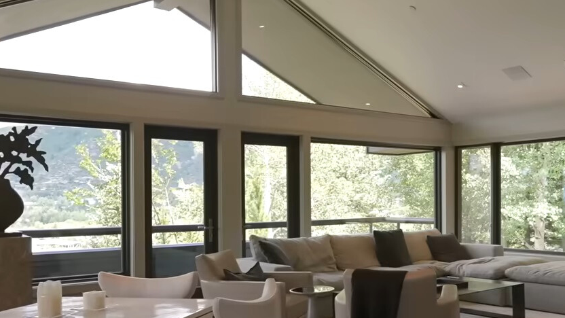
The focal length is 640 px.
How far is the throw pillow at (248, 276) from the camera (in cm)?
528.9
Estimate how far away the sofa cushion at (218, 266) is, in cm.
524.2
